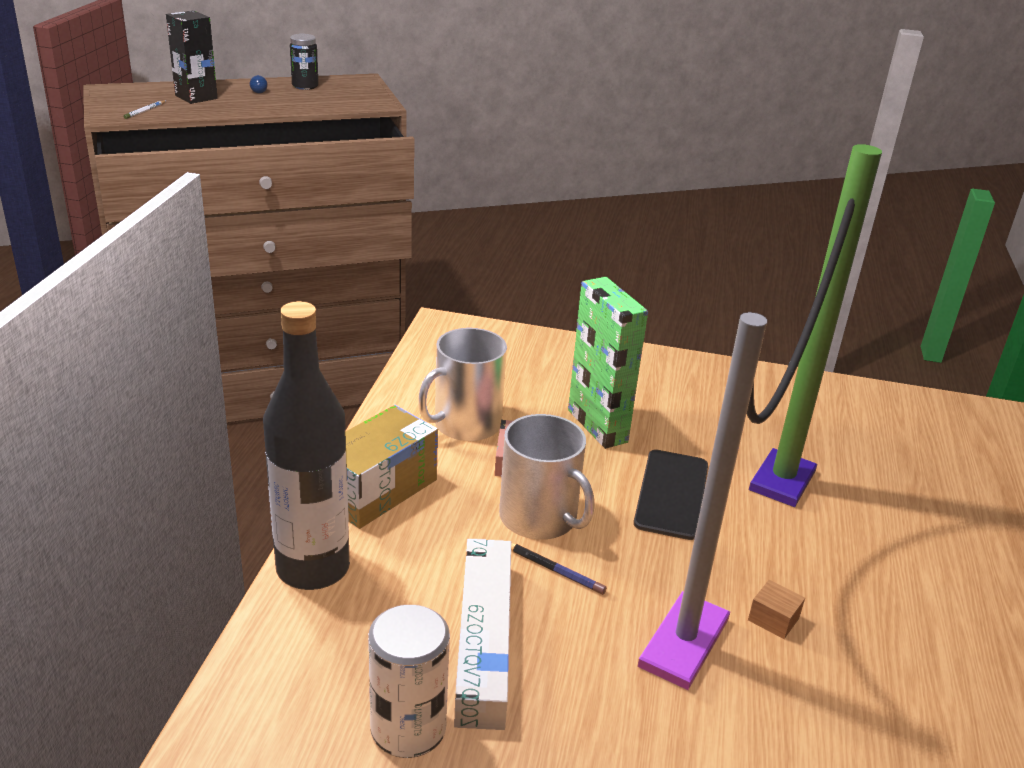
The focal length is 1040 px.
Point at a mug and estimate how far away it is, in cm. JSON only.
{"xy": [467, 384], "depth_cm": 123.0}
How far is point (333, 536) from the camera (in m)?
1.021
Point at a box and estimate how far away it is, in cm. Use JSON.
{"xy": [606, 361], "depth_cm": 122.9}
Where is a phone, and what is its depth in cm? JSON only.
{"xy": [671, 494], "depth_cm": 119.7}
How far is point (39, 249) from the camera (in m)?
2.662
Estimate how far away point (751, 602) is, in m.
1.068
